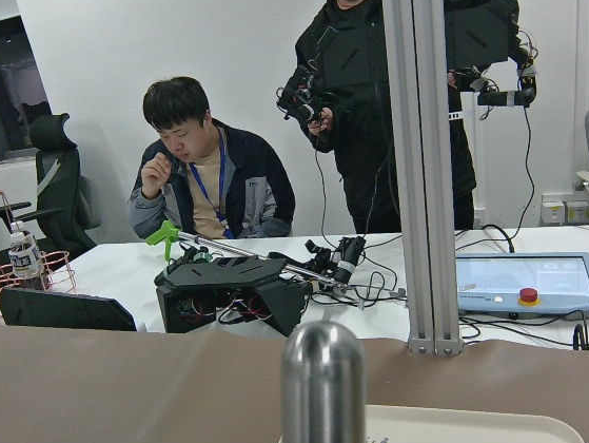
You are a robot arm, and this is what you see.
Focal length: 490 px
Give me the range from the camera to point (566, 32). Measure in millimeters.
2180
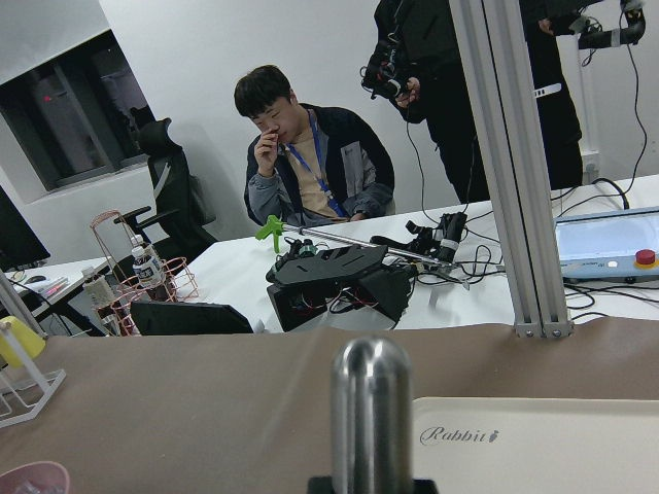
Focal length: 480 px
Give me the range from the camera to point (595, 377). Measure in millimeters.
546
